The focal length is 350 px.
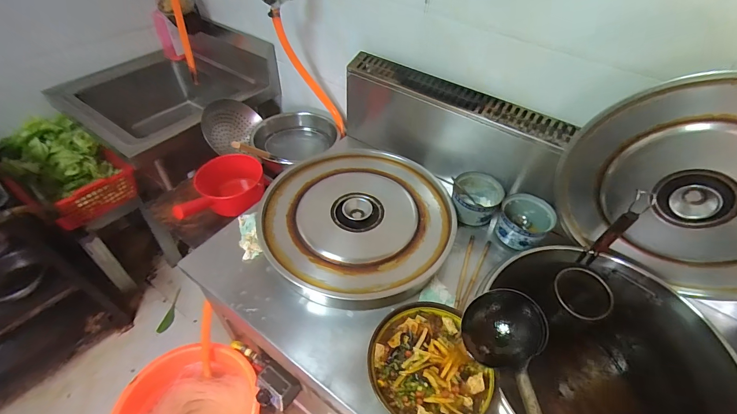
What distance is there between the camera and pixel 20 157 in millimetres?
1318

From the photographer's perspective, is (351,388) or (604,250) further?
(604,250)

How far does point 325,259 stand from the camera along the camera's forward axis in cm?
77.0

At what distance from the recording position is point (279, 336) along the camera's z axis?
743 mm

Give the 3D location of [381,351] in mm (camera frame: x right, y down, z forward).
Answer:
(23, 250, 608)

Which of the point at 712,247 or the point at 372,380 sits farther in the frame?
the point at 712,247

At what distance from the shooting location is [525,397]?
18.00 inches

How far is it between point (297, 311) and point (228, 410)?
0.601 m

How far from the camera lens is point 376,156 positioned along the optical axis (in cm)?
97.1

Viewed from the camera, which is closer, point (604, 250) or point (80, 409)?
point (604, 250)

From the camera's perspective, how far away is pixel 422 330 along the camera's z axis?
0.620 metres

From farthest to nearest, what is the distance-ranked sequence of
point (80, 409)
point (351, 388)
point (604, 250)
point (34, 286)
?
1. point (80, 409)
2. point (34, 286)
3. point (604, 250)
4. point (351, 388)

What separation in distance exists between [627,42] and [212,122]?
1.198 metres

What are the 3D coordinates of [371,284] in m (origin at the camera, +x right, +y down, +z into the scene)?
(0.006, 0.163, 0.734)

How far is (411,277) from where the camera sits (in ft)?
2.424

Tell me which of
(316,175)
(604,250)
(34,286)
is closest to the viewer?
(604,250)

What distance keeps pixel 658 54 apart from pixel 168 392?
1.506 meters

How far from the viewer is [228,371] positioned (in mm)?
1187

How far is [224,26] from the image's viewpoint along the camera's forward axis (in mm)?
1607

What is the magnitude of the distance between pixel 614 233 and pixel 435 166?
477mm

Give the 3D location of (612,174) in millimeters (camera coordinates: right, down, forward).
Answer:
(503, -67, 723)

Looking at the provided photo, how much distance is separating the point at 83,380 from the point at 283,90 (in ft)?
4.378

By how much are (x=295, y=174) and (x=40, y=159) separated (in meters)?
1.101
